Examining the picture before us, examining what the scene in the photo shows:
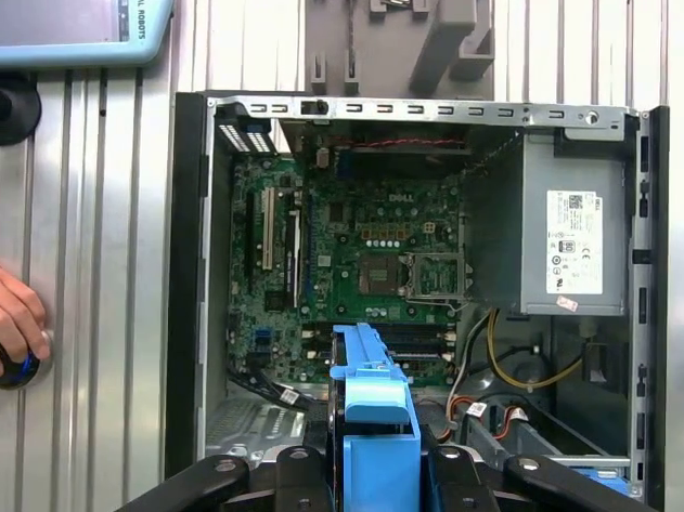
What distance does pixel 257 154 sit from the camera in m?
0.457

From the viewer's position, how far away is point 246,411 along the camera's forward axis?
1.363 feet

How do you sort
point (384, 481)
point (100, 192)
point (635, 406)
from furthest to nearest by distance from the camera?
point (100, 192), point (635, 406), point (384, 481)

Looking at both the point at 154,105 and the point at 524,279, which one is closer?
the point at 524,279

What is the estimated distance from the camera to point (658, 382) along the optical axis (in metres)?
0.305

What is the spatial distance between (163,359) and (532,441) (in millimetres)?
383

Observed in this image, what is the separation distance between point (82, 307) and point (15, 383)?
0.098 meters

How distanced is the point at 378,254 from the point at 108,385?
0.333m

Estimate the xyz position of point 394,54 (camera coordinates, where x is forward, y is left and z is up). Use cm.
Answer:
(48.0, -5.8, 22.5)

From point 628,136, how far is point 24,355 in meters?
0.583

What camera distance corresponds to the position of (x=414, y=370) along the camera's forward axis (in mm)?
452

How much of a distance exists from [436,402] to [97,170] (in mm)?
456

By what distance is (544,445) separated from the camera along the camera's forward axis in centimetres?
35.1

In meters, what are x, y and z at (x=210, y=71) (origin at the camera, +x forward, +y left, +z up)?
(0.486, 0.149, 0.209)

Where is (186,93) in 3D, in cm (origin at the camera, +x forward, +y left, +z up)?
(30.6, 11.1, 11.6)

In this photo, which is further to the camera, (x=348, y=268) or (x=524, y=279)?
(x=348, y=268)

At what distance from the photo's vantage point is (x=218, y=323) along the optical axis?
1.379 ft

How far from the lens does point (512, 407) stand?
41.3cm

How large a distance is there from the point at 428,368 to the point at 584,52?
0.402 meters

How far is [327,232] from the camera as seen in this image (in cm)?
46.2

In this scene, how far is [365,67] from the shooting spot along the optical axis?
479 mm

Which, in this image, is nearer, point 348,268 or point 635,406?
point 635,406

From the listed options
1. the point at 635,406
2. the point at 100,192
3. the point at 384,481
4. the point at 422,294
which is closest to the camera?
the point at 384,481
